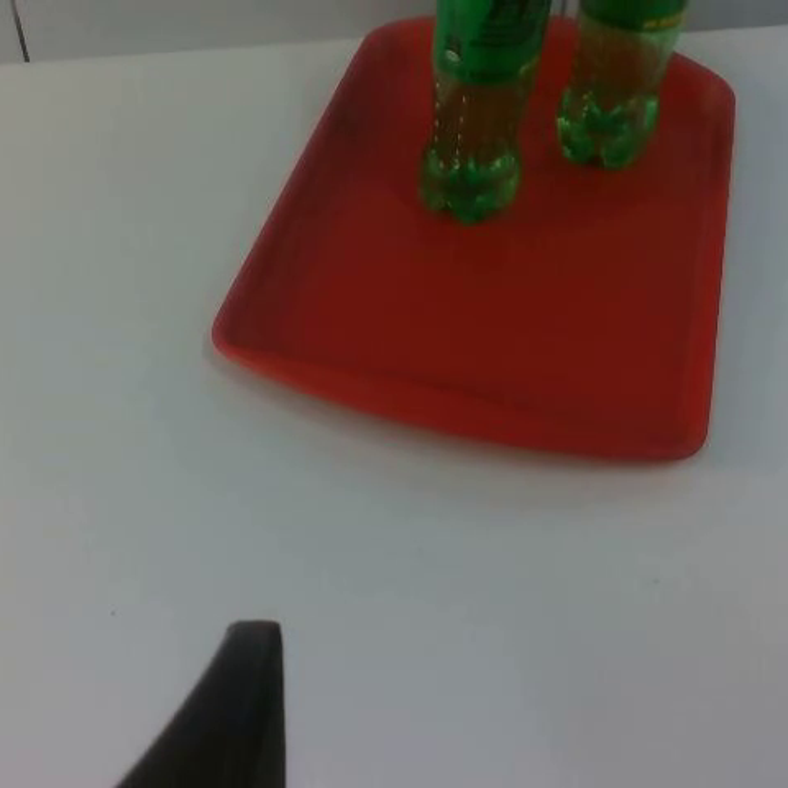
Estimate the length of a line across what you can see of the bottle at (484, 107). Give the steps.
Real size ~ 4.9 cm
Opposite edges: (434, 101), (522, 112)
Size in pixels = sqrt((522 - 434)**2 + (112 - 101)**2) = 89 px
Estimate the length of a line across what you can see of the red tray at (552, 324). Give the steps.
Real size ~ 25.8 cm
Opposite edges: (281, 196), (721, 259)
Size in pixels = sqrt((721 - 281)**2 + (259 - 196)**2) = 444 px
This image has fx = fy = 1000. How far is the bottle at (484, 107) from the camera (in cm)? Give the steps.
Distance = focal length * real size / size in pixels = 1000 * 4.9 / 89 = 55.1 cm
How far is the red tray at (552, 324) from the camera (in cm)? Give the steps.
Distance = focal length * real size / size in pixels = 1000 * 25.8 / 444 = 58.1 cm
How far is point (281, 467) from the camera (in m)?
0.494
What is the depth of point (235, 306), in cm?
54.6
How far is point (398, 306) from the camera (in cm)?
56.1
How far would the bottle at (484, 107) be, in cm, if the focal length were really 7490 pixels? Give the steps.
Distance = focal length * real size / size in pixels = 7490 * 4.9 / 89 = 412.4 cm
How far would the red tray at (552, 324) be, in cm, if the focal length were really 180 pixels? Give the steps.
Distance = focal length * real size / size in pixels = 180 * 25.8 / 444 = 10.5 cm
